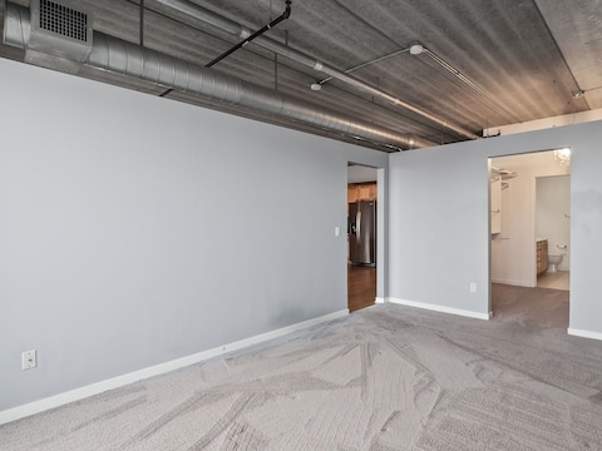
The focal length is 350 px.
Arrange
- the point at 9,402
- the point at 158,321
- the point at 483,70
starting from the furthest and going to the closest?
1. the point at 483,70
2. the point at 158,321
3. the point at 9,402

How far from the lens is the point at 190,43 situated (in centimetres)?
355

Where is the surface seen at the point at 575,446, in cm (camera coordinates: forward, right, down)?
(182, 155, 125)

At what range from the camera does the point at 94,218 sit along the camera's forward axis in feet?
9.33

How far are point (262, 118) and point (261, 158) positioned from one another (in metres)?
2.14

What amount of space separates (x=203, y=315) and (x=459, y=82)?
13.0 feet

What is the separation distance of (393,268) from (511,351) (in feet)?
7.55

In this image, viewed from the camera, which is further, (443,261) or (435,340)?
(443,261)

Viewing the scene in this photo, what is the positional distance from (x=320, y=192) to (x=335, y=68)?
4.74 feet

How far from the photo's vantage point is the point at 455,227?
15.3ft

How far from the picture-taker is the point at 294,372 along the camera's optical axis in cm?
299

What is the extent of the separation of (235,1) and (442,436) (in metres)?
3.36

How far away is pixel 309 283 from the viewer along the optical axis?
14.1 feet

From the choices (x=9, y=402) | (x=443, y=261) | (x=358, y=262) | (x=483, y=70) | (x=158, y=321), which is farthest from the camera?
(x=358, y=262)

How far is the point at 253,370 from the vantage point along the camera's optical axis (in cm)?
308

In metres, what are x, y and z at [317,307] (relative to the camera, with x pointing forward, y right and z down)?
(4.39, 0.23, 1.02)

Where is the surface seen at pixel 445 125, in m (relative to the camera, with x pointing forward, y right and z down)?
(5.89, 2.54, -1.74)

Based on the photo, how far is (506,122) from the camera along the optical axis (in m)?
5.87

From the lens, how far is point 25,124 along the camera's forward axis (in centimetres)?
257

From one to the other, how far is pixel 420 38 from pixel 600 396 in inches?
130

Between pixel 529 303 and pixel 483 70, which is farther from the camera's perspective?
pixel 529 303

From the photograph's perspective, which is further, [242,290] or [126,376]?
[242,290]

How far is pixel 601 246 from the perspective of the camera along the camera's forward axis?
3462 millimetres
